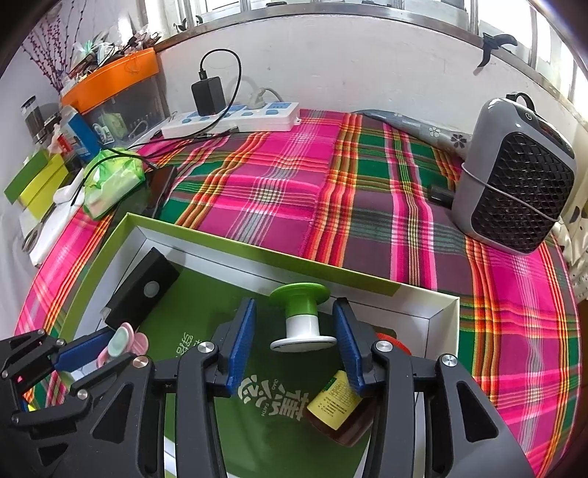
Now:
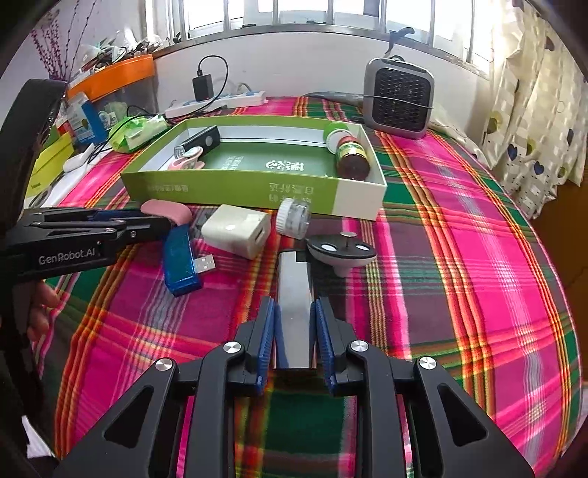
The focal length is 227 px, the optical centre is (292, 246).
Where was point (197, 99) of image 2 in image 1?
[201, 113]
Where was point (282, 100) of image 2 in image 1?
[322, 121]
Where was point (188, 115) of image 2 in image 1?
[186, 139]
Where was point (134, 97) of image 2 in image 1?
[132, 105]
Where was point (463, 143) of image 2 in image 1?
[557, 233]
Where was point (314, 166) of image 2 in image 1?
hidden
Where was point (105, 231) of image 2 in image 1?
moved
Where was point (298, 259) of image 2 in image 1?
out of view
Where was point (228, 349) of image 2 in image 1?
on the gripper
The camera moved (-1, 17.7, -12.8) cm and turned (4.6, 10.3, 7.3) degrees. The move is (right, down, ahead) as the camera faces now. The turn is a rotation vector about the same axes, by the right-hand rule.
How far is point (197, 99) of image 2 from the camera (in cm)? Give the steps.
Match in image 1: (201, 113)
Lens distortion: too large to triangulate
Depth by eye ≈ 42.9 cm
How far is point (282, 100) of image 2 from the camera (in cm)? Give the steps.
Match in image 1: (322, 121)
Lens distortion: too large to triangulate
Depth by eye ≈ 46.5 cm
